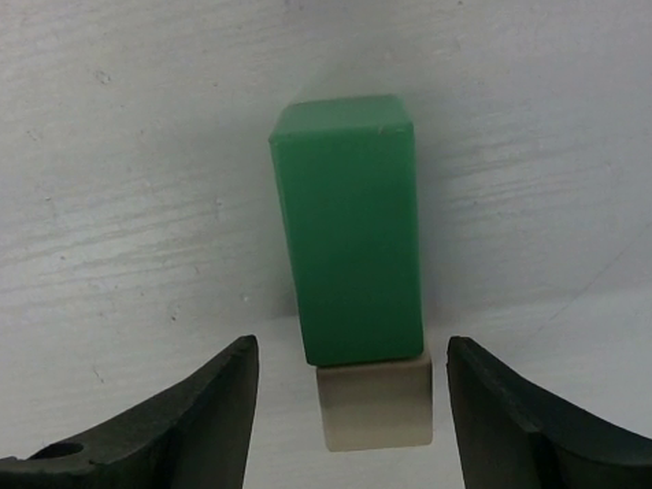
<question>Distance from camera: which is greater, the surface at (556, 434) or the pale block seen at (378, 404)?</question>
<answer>Probably the pale block seen at (378, 404).</answer>
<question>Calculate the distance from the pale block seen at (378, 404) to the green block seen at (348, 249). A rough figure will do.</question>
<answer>It comes to 0.04 m.</answer>
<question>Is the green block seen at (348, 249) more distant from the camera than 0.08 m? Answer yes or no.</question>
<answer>Yes.</answer>
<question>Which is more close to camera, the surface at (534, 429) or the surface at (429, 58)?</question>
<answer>The surface at (534, 429) sits closer.</answer>
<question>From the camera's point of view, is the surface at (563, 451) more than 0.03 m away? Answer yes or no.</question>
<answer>Yes.</answer>
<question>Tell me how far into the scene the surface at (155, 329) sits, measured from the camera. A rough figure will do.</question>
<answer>0.16 m.</answer>
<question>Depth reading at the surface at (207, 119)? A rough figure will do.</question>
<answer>That's 0.14 m.</answer>
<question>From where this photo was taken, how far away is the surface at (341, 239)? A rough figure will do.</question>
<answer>Its depth is about 0.12 m.</answer>
